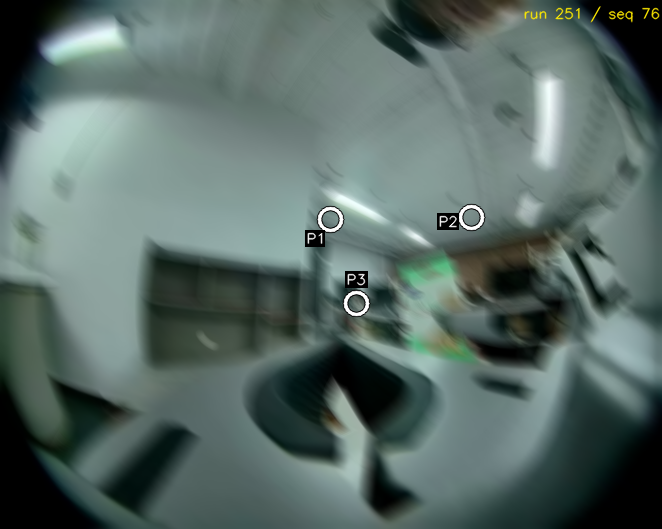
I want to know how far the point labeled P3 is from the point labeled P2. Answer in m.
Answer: 3.50
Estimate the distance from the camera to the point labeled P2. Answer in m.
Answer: 3.01
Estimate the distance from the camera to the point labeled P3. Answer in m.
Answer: 3.44
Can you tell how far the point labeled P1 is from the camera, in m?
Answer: 3.41
